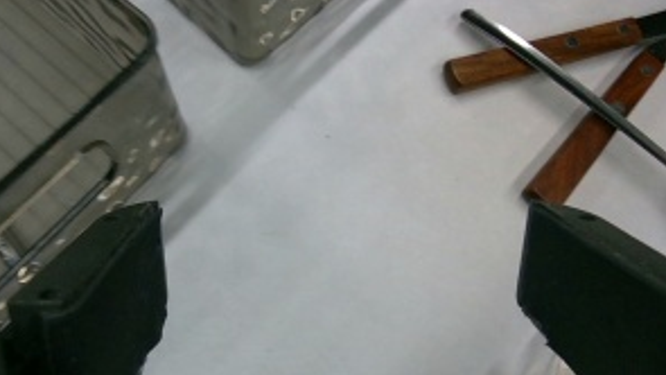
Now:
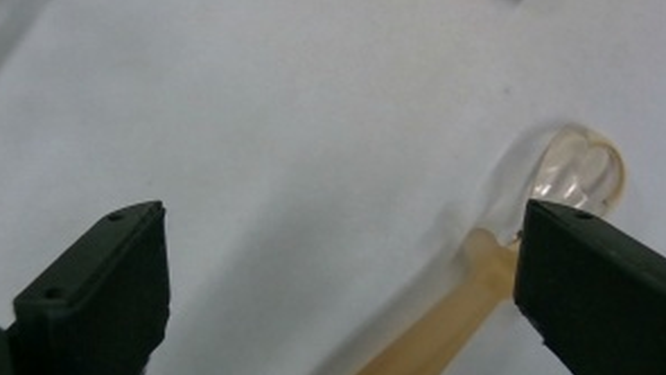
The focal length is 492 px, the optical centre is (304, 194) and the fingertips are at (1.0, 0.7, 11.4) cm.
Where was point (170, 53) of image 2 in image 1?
[303, 229]
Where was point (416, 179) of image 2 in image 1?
[471, 343]
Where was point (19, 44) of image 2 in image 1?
[199, 210]
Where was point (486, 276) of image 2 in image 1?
out of view
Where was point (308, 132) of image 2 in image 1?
[396, 298]
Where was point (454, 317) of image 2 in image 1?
out of view
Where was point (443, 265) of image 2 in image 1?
out of view
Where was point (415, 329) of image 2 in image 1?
out of view
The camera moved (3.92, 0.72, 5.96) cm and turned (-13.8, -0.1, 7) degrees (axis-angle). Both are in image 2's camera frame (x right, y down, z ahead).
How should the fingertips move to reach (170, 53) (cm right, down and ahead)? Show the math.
In image 1: (303, 229)
Lens distortion: small
Corrected for the turn = (303, 229) rotated by (13.8, 0.1, -7) degrees = (301, 110)
Parallax in x = 301 - 170 = 131 px
Pixels from centre = 301 - 304 = -3 px
Depth = (focal length × move right - pixels from centre × move ahead) / parallax = (492 × 3.92 - (-3) × 5.96) / 131 = (1928.64 - (-17.88)) / 131 = 1946.52 / 131 = 14.9 cm
Right of the camera = (x - centre x) × depth / focal length = (170 - 304) × 14.9 / 492 = -4.1 cm
Down from the camera = (y - centre y) × depth / focal length = (53 - 194) × 14.9 / 492 = -4.3 cm
From the fingertips = (right, down, depth) - fingertips = (-4.1, -4.3, 14.9) - (1.0, 0.7, 11.4) = (-5.1, -5.0, 3.5) cm
Is that point where the fingertips would close? no
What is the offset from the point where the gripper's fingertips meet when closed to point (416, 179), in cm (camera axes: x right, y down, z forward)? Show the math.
In image 1: (471, 343)
Lens distortion: small
Corrected for the turn = (471, 343) rotated by (13.8, 0.1, -7) degrees = (475, 200)
Parallax in x = 475 - 416 = 59 px
Pixels from centre = 475 - 304 = 171 px
Depth = (focal length × move right - pixels from centre × move ahead) / parallax = (492 × 3.92 - 171 × 5.96) / 59 = (1928.64 - 1019.16) / 59 = 909.48 / 59 = 15.4 cm
Right of the camera = (x - centre x) × depth / focal length = (416 - 304) × 15.4 / 492 = 3.5 cm
Down from the camera = (y - centre y) × depth / focal length = (179 - 194) × 15.4 / 492 = -0.5 cm
From the fingertips = (right, down, depth) - fingertips = (3.5, -0.5, 15.4) - (1.0, 0.7, 11.4) = (2.5, -1.2, 4.0) cm
Is that point where the fingertips would close? no
